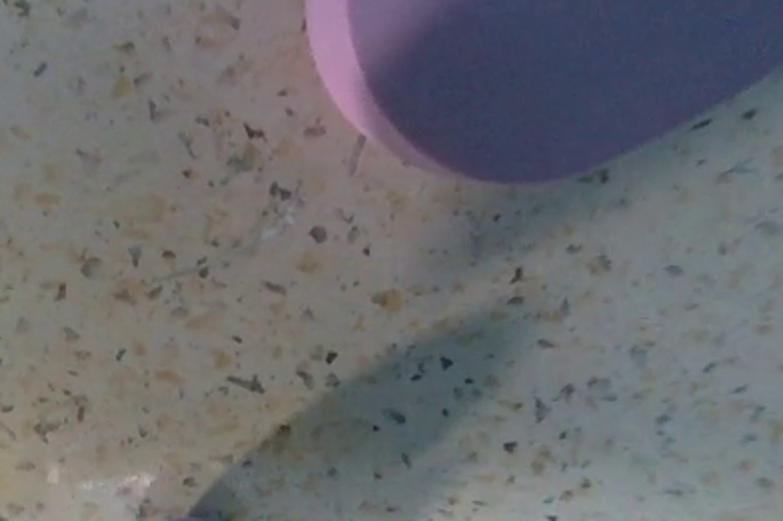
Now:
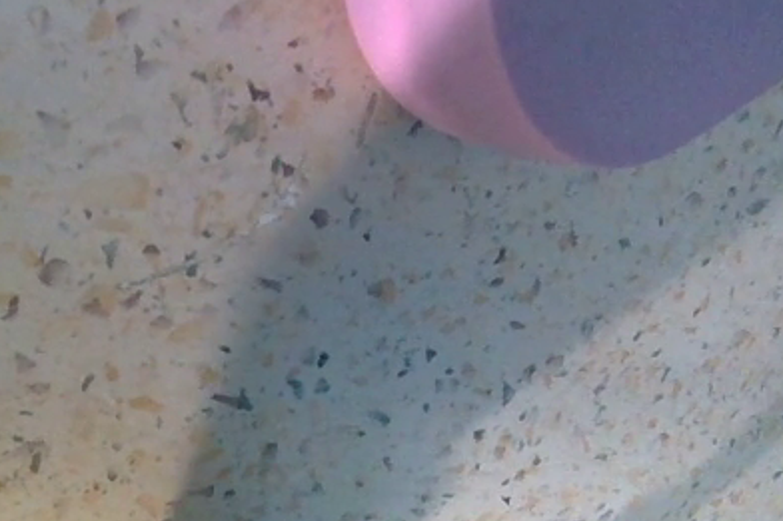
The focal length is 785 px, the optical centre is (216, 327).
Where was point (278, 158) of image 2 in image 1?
[275, 184]
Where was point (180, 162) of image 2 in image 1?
[190, 187]
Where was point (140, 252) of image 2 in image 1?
[160, 256]
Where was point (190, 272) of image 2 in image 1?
[202, 273]
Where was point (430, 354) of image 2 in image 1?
[445, 362]
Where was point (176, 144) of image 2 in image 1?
[185, 173]
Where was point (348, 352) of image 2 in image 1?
[357, 353]
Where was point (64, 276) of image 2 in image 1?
[100, 271]
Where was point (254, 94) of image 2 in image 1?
[250, 134]
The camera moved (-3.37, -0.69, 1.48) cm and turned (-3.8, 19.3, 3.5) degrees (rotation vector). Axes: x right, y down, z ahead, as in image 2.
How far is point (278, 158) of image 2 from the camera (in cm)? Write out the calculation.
In image 1: (275, 184)
Lens distortion: small
Corrected for the turn = (275, 184) rotated by (3.8, -19.3, -3.5) degrees = (-7, 128)
Parallax in x = -7 - 278 = -285 px
Pixels from centre = -7 - 216 = -223 px
Depth = (focal length * move right - pixels from centre * move ahead) / parallax = (785 * (-3.37) - (-223) * 1.48) / (-285) = (-2645.45 - (-330.04)) / (-285) = -2315.41 / (-285) = 8.1 cm
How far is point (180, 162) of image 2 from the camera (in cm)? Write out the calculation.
In image 1: (190, 187)
Lens distortion: small
Corrected for the turn = (190, 187) rotated by (3.8, -19.3, -3.5) degrees = (-102, 130)
Parallax in x = -102 - 180 = -282 px
Pixels from centre = -102 - 216 = -318 px
Depth = (focal length * move right - pixels from centre * move ahead) / parallax = (785 * (-3.37) - (-318) * 1.48) / (-282) = (-2645.45 - (-470.64)) / (-282) = -2174.81 / (-282) = 7.7 cm
